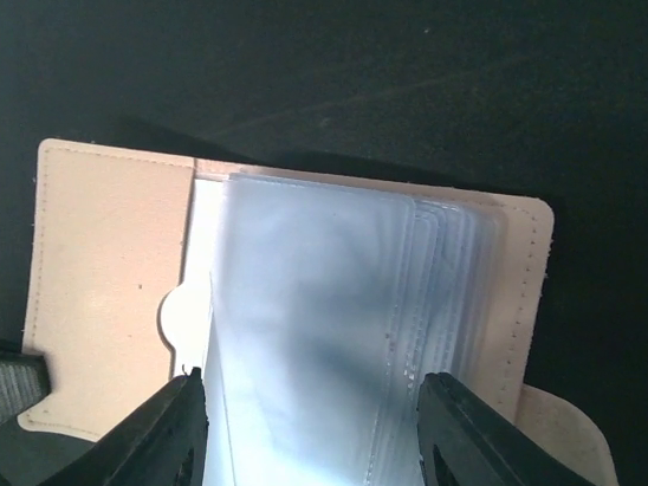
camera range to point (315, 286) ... 0.111 m
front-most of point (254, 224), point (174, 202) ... point (254, 224)
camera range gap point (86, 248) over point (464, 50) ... 0.037 m
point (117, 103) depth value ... 0.173 m
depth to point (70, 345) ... 0.156 m
